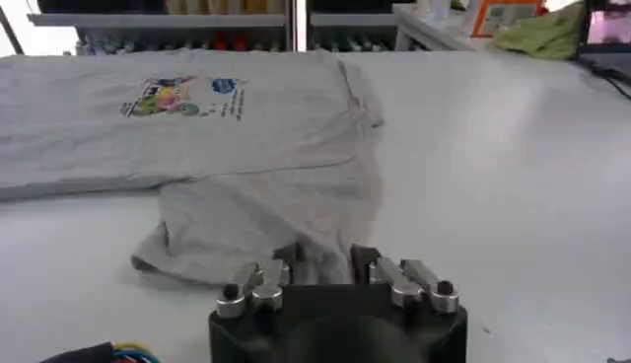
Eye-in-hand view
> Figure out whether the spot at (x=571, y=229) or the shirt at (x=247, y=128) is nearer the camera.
The spot at (x=571, y=229), it seems.
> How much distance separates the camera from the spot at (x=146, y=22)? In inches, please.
Somewhere near 46.1 inches.
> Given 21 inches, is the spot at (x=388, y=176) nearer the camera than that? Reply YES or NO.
YES
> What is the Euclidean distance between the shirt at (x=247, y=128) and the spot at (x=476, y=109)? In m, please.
Best guess: 0.304 meters.
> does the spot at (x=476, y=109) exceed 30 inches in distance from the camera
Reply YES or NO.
NO
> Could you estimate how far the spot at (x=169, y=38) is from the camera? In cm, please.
I'd estimate 141.8 centimeters.
